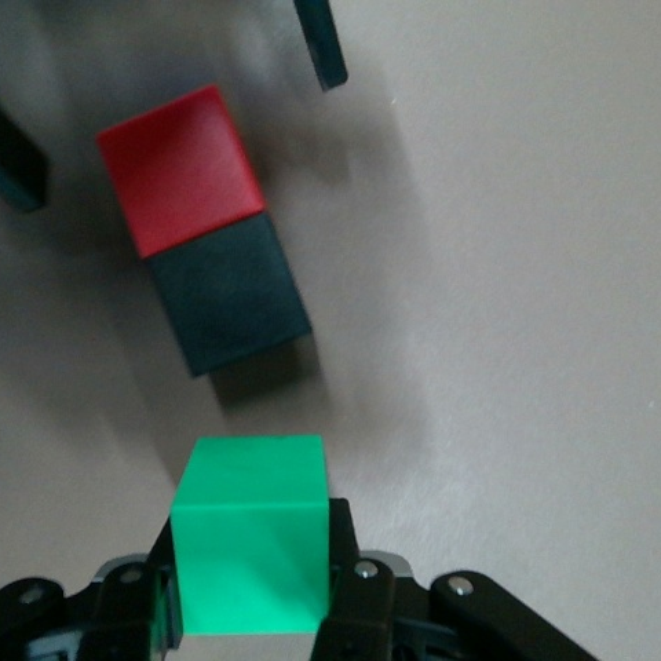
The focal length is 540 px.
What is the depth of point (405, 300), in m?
0.17
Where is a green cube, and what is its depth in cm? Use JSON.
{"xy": [252, 503], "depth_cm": 11.5}
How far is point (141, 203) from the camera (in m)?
0.15
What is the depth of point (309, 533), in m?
0.11
